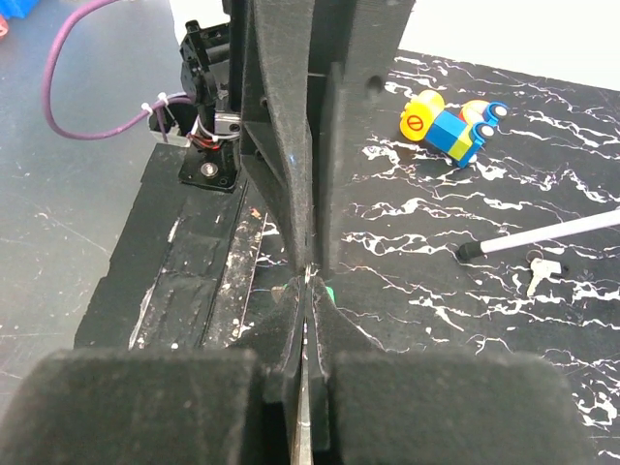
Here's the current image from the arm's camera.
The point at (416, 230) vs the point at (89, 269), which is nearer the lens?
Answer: point at (89, 269)
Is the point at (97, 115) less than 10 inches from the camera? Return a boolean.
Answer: false
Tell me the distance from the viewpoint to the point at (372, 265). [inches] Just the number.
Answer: 17
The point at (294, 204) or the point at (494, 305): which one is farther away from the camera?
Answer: point at (494, 305)
